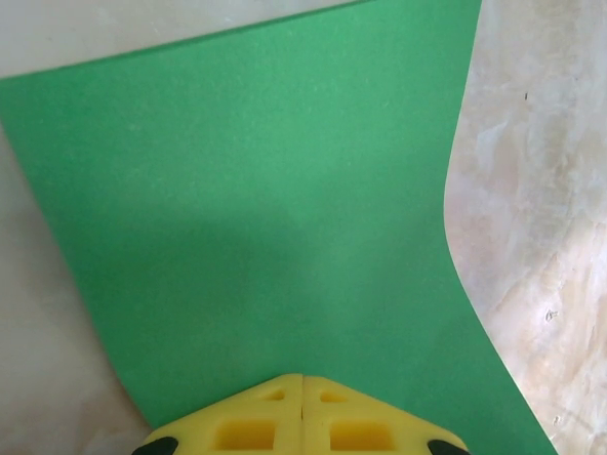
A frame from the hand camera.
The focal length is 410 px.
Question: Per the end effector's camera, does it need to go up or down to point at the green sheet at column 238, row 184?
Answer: up

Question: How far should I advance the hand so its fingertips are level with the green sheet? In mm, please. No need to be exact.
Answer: 6

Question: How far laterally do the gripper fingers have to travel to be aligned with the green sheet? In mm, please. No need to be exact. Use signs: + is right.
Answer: -13

